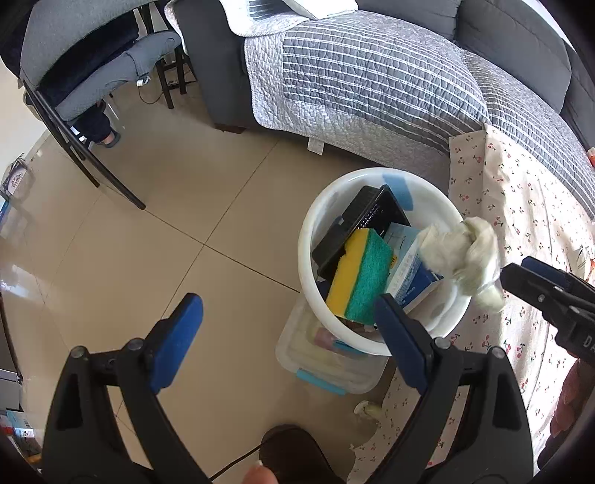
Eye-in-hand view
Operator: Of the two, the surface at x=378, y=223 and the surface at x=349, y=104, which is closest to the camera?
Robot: the surface at x=378, y=223
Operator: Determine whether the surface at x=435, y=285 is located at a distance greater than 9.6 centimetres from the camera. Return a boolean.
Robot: true
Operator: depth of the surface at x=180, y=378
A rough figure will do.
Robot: 41 centimetres
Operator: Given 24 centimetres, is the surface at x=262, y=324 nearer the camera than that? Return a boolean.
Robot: false
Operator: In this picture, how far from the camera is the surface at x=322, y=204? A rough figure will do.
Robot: 21 centimetres
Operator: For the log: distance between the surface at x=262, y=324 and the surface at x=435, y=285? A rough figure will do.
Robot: 36 centimetres
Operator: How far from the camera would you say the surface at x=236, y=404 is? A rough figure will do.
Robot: 38 centimetres
